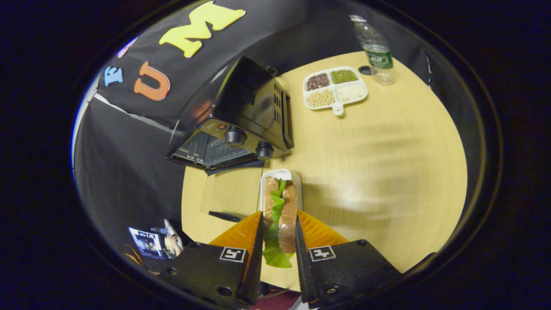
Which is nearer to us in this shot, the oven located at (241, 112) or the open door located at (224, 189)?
the oven
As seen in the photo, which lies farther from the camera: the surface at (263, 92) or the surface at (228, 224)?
the surface at (228, 224)
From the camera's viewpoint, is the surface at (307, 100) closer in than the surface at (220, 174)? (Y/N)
Y
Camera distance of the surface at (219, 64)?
0.419 metres
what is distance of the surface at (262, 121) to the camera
0.231 metres
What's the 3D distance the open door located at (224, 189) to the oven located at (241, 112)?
0.312 metres
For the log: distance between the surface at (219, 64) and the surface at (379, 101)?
0.596 metres
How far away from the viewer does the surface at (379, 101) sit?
0.199 metres
